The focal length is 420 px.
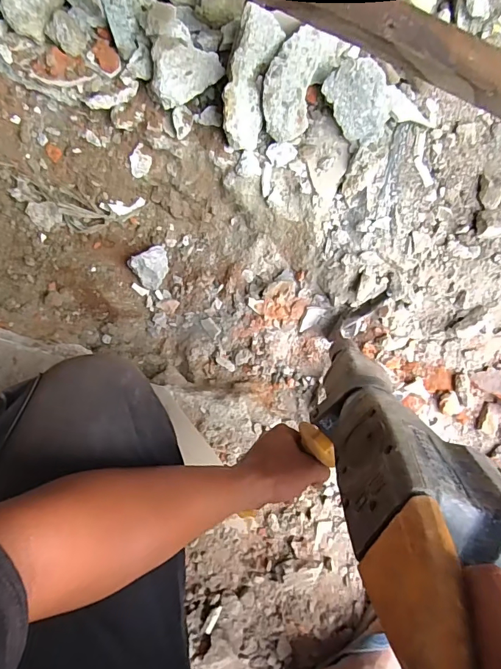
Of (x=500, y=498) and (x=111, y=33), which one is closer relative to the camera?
(x=500, y=498)

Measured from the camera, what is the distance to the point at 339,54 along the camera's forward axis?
620 mm

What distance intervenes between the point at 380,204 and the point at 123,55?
1.429ft

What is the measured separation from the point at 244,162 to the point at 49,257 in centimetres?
37.7

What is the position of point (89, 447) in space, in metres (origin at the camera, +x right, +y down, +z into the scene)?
(-0.133, 0.093, 0.346)

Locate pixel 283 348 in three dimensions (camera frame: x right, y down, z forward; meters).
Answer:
(0.059, 0.024, 0.743)

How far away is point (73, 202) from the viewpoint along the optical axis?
0.72 meters

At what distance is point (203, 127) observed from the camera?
61.8cm

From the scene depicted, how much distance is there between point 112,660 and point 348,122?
0.68 metres

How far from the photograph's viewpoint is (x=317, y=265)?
711mm

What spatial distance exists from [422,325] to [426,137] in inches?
11.86

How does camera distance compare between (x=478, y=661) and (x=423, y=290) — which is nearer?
(x=478, y=661)

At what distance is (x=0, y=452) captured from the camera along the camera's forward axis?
34.2cm

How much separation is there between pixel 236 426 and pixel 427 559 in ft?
1.41

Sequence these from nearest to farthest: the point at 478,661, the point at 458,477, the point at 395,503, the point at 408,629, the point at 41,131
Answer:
the point at 478,661 → the point at 408,629 → the point at 395,503 → the point at 458,477 → the point at 41,131

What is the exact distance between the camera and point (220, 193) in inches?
27.42

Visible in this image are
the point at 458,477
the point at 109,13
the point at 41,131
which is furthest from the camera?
the point at 41,131

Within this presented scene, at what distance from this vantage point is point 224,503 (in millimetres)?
370

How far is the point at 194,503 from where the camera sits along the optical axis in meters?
0.34

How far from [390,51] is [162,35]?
32.3 cm

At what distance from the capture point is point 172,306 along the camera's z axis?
770mm

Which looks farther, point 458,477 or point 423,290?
point 423,290

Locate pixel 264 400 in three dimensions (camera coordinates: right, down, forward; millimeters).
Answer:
(22, 107, 683)
